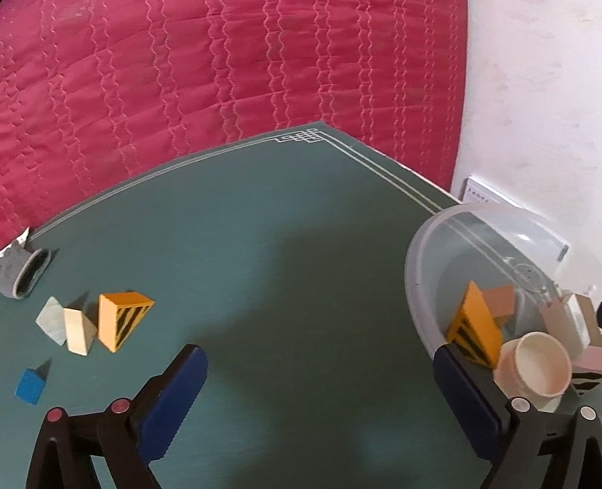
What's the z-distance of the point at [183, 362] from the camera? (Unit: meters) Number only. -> 0.089
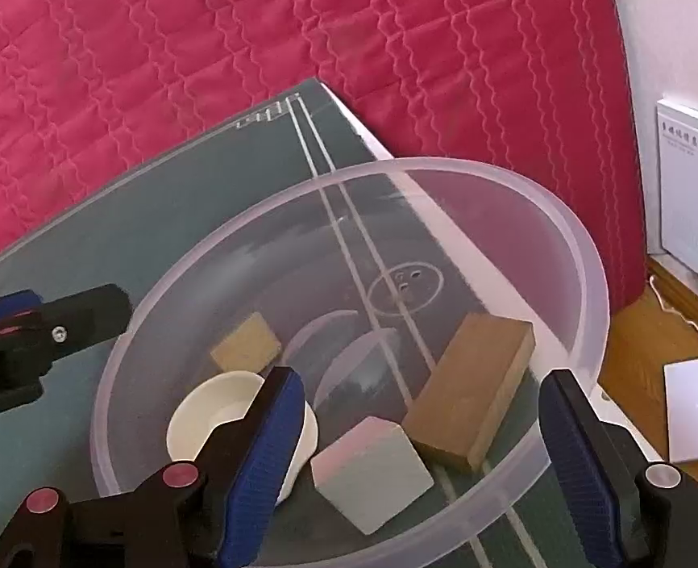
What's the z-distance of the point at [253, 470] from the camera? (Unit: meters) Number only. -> 0.086
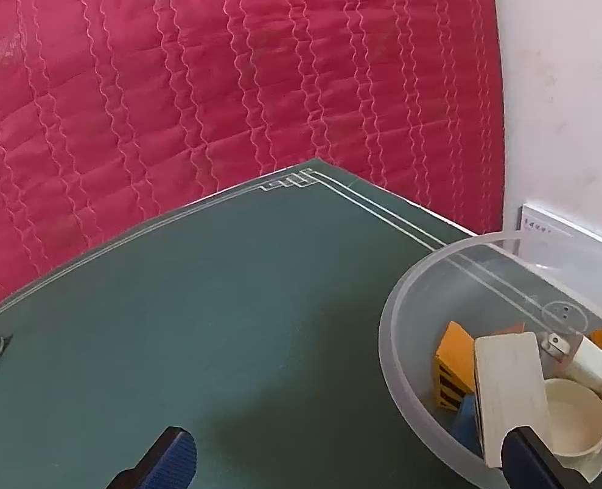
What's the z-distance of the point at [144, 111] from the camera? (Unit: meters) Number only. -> 0.503
